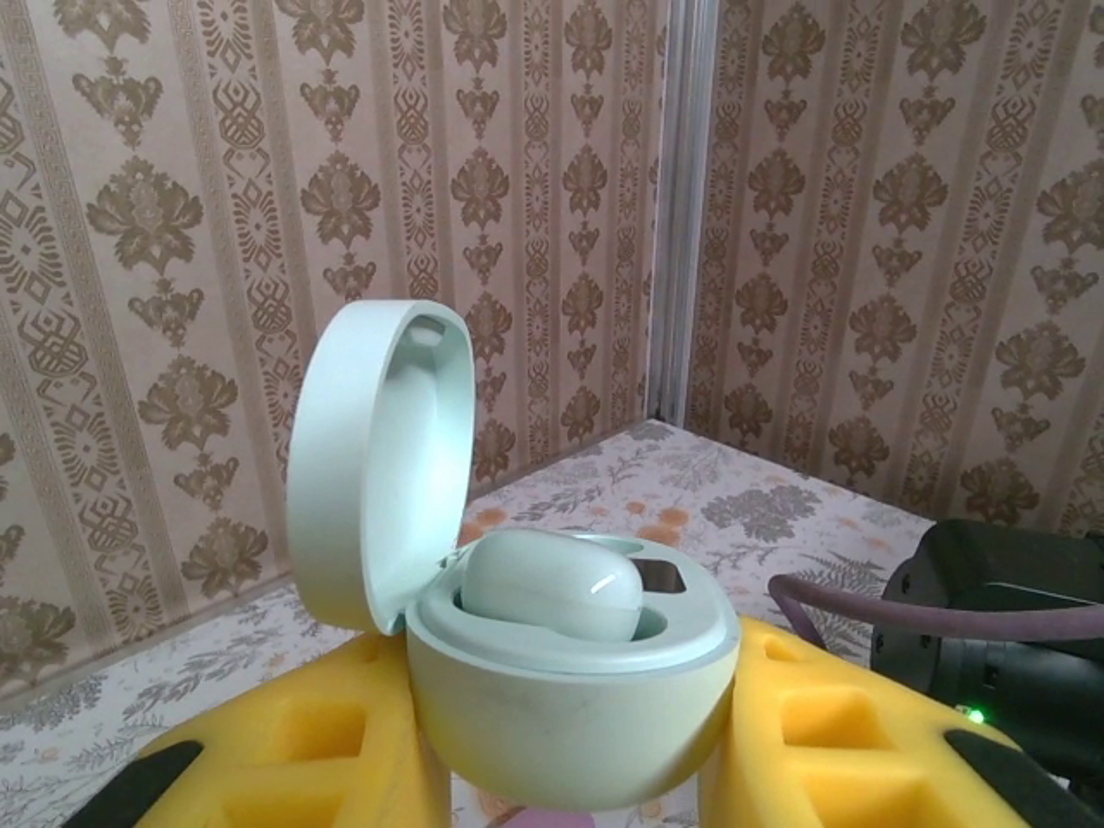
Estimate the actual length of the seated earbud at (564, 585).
2.0 cm
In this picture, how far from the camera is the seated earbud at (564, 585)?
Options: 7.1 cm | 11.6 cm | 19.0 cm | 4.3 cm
7.1 cm
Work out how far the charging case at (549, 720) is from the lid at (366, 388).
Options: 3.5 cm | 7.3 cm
3.5 cm
